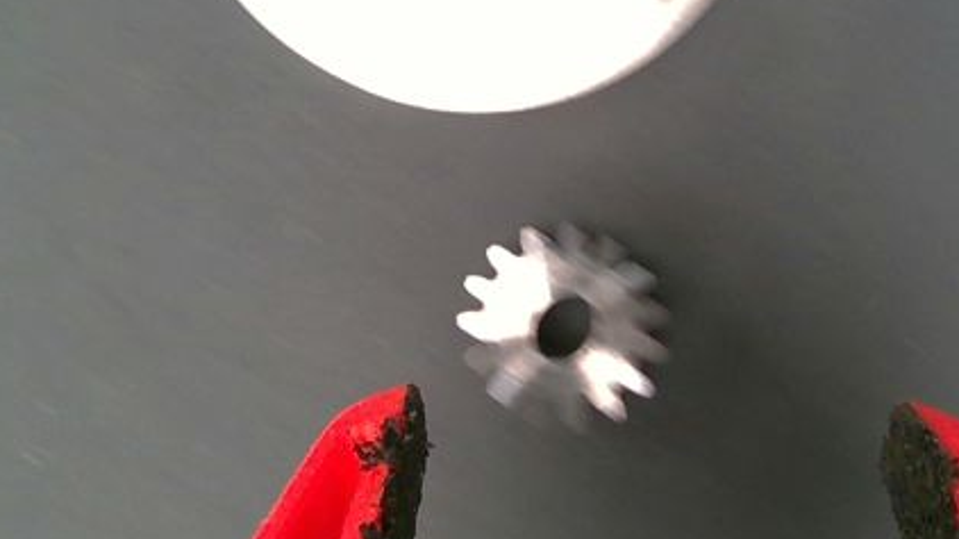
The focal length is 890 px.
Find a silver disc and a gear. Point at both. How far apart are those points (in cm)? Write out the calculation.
Silver disc: pixel (521, 7), depth ≈ 20.4 cm
Gear: pixel (562, 328), depth ≈ 19.0 cm
Offset in the image plane ≈ 7.3 cm
Depth offset = 20.4 − 19.0 = 1.4 cm
Distance = √(offset in the image plane² + depth offset²) = √(7.3² + 1.4²) = 7.4 cm
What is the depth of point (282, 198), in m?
0.207
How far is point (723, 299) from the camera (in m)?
0.210
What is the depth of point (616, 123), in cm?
21.0
